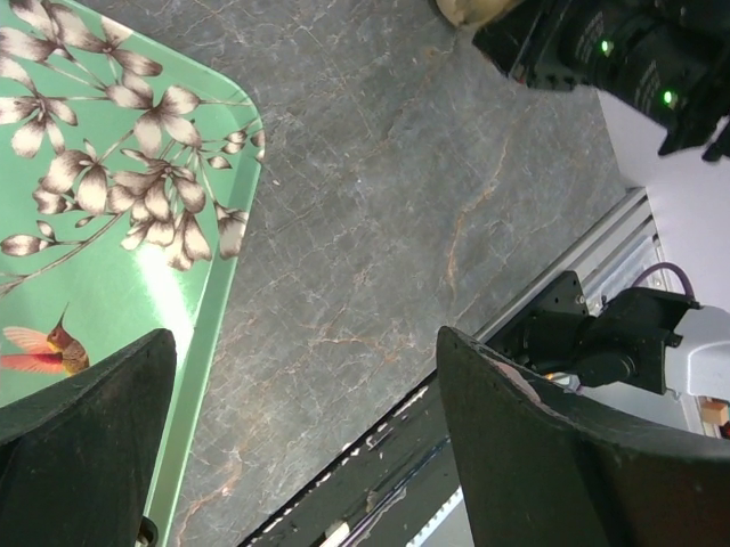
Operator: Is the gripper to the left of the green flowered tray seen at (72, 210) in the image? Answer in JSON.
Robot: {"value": false}
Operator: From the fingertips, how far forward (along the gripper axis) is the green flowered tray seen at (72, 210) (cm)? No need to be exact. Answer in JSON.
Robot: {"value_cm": 15}
